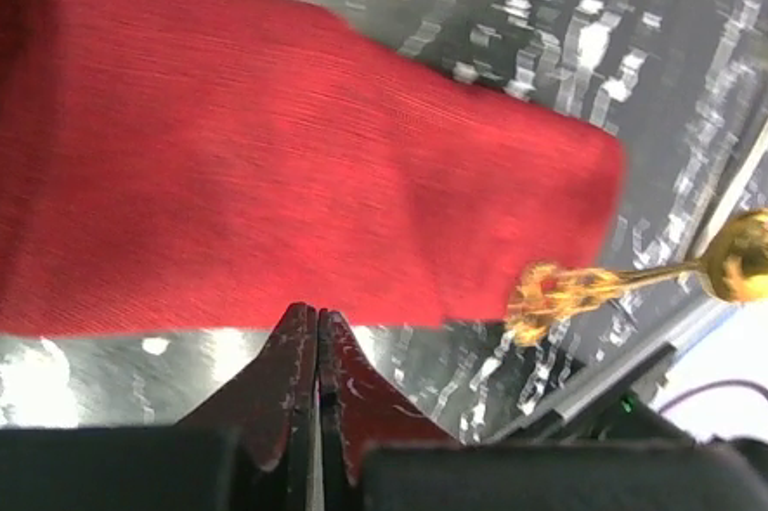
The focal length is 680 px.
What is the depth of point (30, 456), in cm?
3.3
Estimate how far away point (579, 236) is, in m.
0.286
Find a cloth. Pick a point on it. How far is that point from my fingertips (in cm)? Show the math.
Where the fingertips would meet: at (321, 322), depth ~ 14.9 cm
Cloth: at (148, 142), depth ~ 13.7 cm
Ahead = object depth - fingertip depth = 13.7 - 14.9 = -1.2 cm
Right of the fingertips ~ -3.5 cm
Down from the fingertips ~ -3.8 cm
Total distance = sqrt(ahead**2 + right**2 + down**2) = sqrt((-1.2)**2 + (-3.5)**2 + (-3.8)**2) = 5.3 cm
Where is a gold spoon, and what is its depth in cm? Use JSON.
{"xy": [741, 267], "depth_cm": 27.5}
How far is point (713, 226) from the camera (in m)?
0.516
